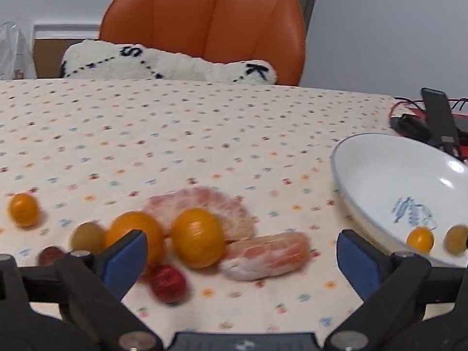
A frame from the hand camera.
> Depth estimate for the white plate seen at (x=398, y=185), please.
370 mm
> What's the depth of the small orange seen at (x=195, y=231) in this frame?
228 mm
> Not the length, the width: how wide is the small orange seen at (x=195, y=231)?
34 mm
